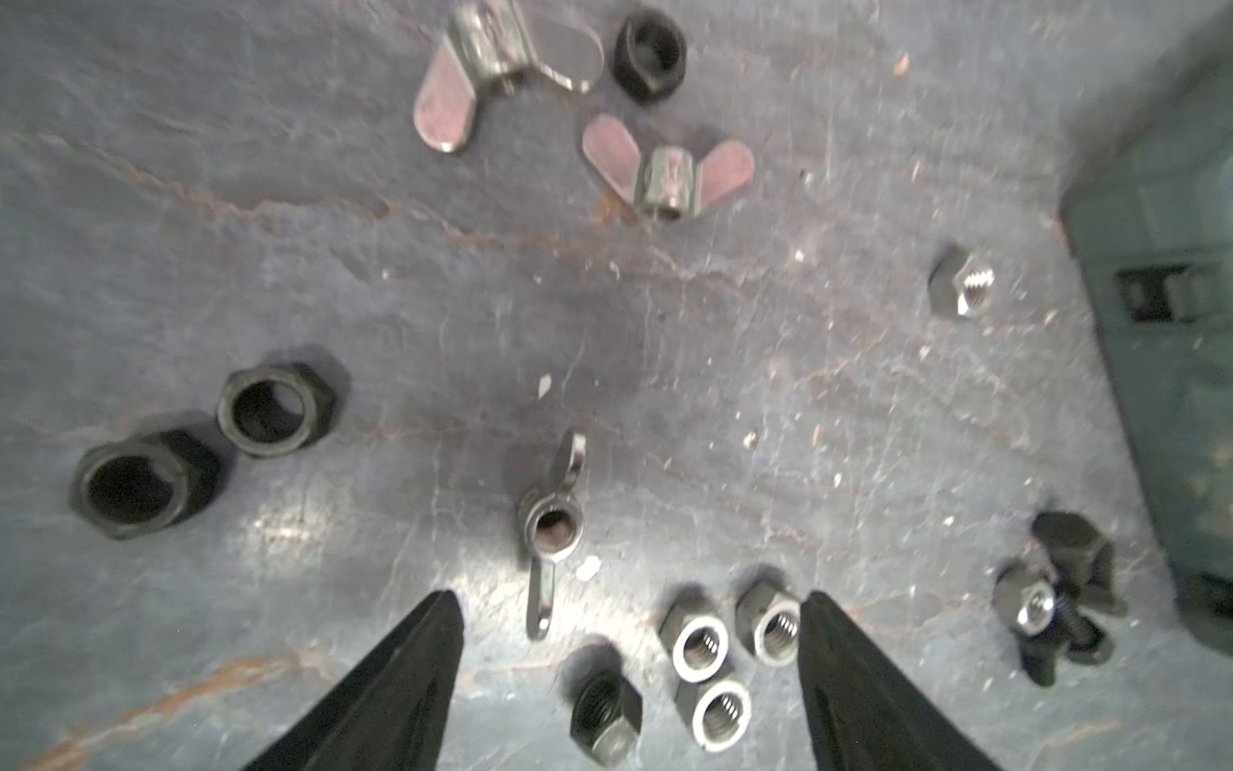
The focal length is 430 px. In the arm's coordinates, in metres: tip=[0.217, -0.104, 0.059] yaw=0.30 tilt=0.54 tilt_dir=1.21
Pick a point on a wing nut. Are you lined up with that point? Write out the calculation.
Wing nut: at (551, 527)
Going straight down, the gripper lands at: (580, 554)
Gap right in the picture ≈ -0.008 m
Gap up in the picture ≈ 0.008 m
Picture right, in the arm's axes = (cos(yaw), sin(yaw)) = (cos(0.30), sin(0.30)) = (0.955, 0.296)
Picture up, in the arm's axes = (-sin(yaw), cos(yaw)) = (-0.296, 0.955)
Move = gap right · picture right + gap up · picture up = -0.008 · (0.955, 0.296) + 0.008 · (-0.296, 0.955) = (-0.010, 0.005) m
Target = tip + move = (0.217, -0.104) + (-0.010, 0.005) = (0.207, -0.099) m
Length of the move = √((-0.010)² + 0.005²) = 0.011 m
Lined up (within 0.02 m)? 0.011 < 0.02, so yes
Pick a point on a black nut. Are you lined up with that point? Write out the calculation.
Black nut: at (604, 717)
Going straight down, the gripper lands at: (580, 554)
Gap right in the picture ≈ 0.007 m
Gap up in the picture ≈ -0.049 m
Picture right, in the arm's axes = (cos(yaw), sin(yaw)) = (cos(0.30), sin(0.30)) = (0.955, 0.296)
Picture up, in the arm's axes = (-sin(yaw), cos(yaw)) = (-0.296, 0.955)
Move = gap right · picture right + gap up · picture up = 0.007 · (0.955, 0.296) + (-0.049) · (-0.296, 0.955) = (0.021, -0.045) m
Target = tip + move = (0.217, -0.104) + (0.021, -0.045) = (0.238, -0.149) m
Length of the move = √(0.021² + (-0.045)²) = 0.050 m
Lined up (within 0.02 m)? 0.050 ≥ 0.02, so no
